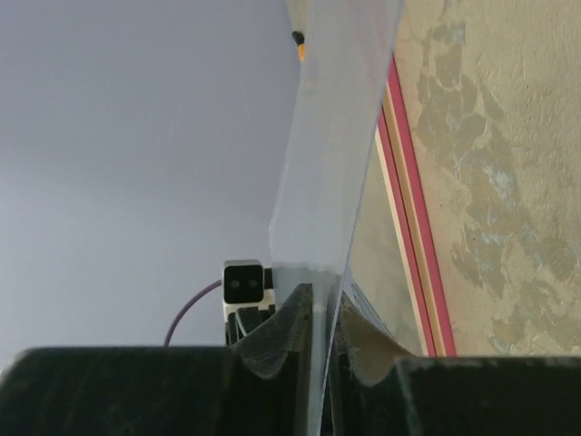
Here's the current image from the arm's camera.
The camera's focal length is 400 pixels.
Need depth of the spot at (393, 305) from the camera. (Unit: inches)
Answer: 18.4 inches
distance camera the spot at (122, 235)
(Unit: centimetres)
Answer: 75.4 centimetres
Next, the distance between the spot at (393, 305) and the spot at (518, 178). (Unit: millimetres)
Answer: 334 millimetres
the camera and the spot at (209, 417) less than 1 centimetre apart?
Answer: Nope
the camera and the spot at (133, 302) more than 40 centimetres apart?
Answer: Yep
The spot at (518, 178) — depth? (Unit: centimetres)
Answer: 15.8 centimetres
